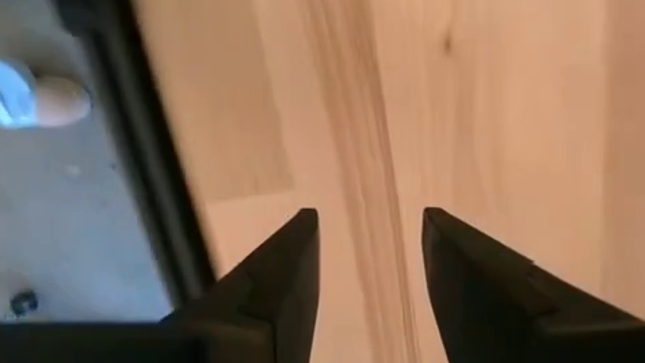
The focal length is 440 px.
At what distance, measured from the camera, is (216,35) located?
0.577ft

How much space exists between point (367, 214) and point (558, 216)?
0.285 ft

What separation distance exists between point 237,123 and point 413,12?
0.284 feet

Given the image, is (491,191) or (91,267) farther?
(91,267)

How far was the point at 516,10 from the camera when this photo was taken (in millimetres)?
163

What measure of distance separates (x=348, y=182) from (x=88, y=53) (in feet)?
0.397

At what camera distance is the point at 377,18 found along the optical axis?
16.8cm

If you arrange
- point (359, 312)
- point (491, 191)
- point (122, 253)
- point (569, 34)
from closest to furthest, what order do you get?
1. point (569, 34)
2. point (491, 191)
3. point (359, 312)
4. point (122, 253)

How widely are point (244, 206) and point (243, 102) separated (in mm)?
49

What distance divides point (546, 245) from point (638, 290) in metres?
0.054

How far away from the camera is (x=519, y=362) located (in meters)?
0.063

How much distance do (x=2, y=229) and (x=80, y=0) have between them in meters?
1.046

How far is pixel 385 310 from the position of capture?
8.77 inches

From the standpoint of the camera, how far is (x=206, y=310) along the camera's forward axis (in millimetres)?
60

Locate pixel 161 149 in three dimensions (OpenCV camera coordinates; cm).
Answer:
(-7.1, -1.4, 19.4)

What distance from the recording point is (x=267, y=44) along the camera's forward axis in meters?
0.175

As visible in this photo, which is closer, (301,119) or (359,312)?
(301,119)

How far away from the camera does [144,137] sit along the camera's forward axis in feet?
0.624

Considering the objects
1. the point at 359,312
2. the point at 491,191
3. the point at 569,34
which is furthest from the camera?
the point at 359,312

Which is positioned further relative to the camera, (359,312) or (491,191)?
(359,312)

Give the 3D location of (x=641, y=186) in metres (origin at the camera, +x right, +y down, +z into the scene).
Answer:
(0.141, 0.002, 0.188)

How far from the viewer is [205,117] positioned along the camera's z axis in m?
0.189

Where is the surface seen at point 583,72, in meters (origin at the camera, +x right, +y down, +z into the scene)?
(0.106, -0.044, 0.171)
